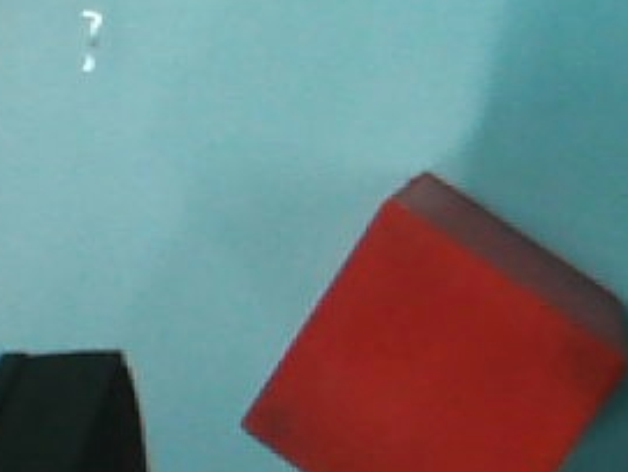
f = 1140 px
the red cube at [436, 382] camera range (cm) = 14.3
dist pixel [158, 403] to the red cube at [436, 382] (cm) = 6.3
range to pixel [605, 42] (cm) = 16.8
